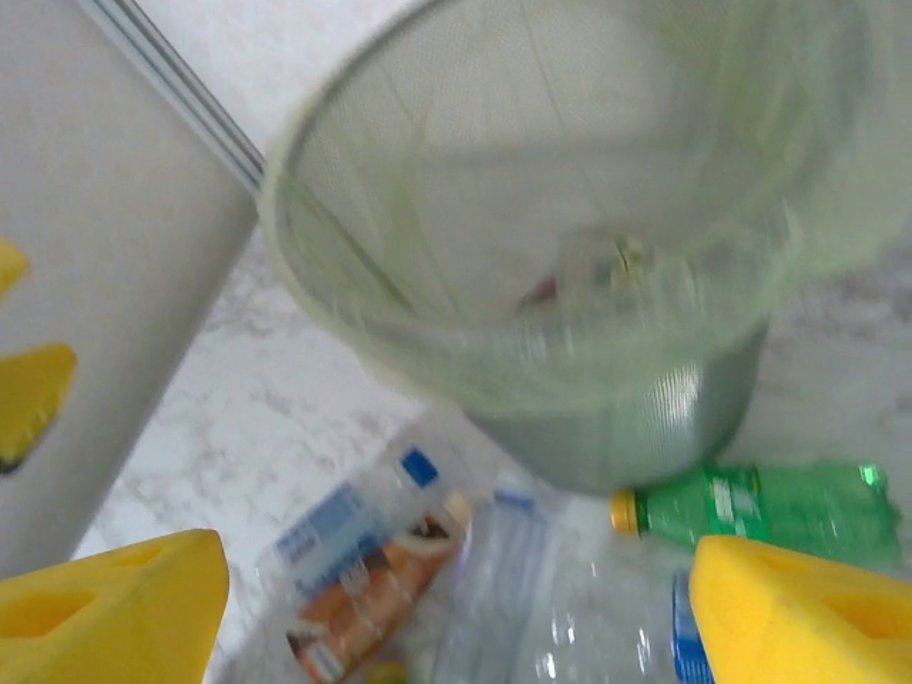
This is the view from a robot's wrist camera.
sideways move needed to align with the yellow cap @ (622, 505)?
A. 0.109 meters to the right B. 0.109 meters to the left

A. 0.109 meters to the right

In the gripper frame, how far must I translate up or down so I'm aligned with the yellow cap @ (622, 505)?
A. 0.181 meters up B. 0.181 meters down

B. 0.181 meters down

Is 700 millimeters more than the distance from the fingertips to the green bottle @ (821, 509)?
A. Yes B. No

A. Yes

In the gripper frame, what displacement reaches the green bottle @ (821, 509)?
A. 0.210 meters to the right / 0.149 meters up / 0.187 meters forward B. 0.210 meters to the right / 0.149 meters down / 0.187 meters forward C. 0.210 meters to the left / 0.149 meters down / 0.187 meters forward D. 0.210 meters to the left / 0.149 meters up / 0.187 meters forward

B. 0.210 meters to the right / 0.149 meters down / 0.187 meters forward

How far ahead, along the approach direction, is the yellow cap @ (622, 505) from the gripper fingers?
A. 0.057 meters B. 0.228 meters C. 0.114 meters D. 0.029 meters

B. 0.228 meters

